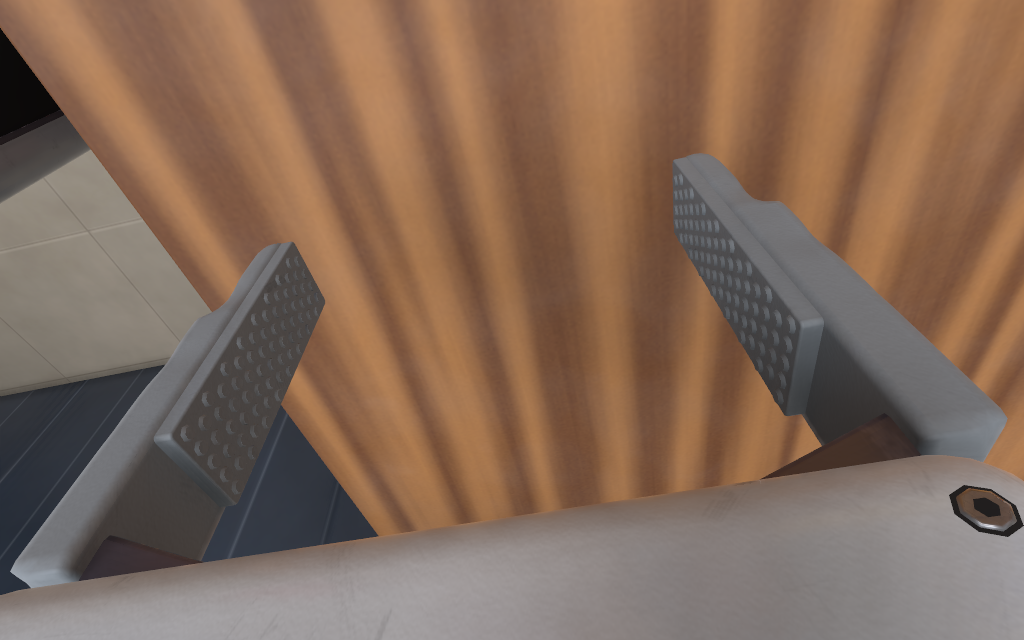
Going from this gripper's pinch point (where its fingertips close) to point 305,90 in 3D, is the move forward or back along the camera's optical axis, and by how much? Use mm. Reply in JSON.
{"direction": "forward", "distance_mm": 29}

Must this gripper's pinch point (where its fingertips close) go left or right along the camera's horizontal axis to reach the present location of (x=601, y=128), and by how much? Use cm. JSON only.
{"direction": "right", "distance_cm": 4.0}

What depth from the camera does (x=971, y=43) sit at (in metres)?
0.17

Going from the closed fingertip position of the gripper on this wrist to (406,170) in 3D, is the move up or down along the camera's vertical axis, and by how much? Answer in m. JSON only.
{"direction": "up", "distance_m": 0.033}

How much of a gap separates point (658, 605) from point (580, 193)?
0.580 feet

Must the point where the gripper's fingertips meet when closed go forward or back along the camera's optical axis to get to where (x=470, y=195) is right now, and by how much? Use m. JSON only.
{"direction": "forward", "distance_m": 0.055}

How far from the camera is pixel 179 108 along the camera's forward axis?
0.18m

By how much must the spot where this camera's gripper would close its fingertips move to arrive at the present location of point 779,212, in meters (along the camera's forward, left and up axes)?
(-0.043, -0.061, -0.002)

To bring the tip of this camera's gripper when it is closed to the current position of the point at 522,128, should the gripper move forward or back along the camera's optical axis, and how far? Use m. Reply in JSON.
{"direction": "forward", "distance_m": 0.040}

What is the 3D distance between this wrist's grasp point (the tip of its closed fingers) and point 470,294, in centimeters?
8.6

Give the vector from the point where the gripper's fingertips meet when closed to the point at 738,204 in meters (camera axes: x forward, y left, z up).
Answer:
(-0.038, -0.055, 0.001)

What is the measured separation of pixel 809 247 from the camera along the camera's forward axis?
91mm

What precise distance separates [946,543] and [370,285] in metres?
0.21

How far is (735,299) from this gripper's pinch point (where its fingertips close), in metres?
0.07

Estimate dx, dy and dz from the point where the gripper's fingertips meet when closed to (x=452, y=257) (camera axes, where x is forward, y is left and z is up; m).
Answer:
(0.072, 0.018, 0.003)

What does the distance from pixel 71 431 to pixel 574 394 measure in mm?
1583

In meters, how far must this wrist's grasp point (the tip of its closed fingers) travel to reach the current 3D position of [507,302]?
0.09

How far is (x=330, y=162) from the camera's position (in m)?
0.19

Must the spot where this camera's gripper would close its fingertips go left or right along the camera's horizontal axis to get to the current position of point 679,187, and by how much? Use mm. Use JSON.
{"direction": "right", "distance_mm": 51}

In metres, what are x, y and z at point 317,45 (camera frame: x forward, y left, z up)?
(0.165, 0.063, 0.089)
